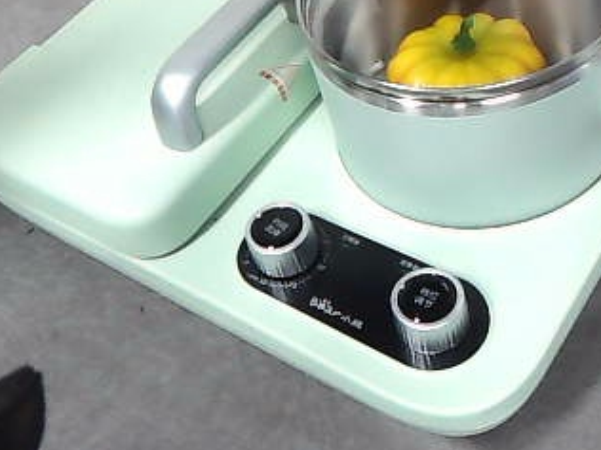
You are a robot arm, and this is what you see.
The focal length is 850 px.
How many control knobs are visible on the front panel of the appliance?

Two knobs

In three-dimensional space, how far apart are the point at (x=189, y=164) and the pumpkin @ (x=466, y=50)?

Roughly 15.2 cm

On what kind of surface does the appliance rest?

A plain grey surface

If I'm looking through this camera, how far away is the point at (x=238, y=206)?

Roughly 45.9 cm

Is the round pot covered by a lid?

No, the round pot is uncovered.

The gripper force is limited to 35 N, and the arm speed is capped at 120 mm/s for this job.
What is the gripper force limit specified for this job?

The gripper force limit is 35 N.

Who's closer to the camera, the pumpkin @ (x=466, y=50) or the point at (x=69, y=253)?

The pumpkin @ (x=466, y=50)

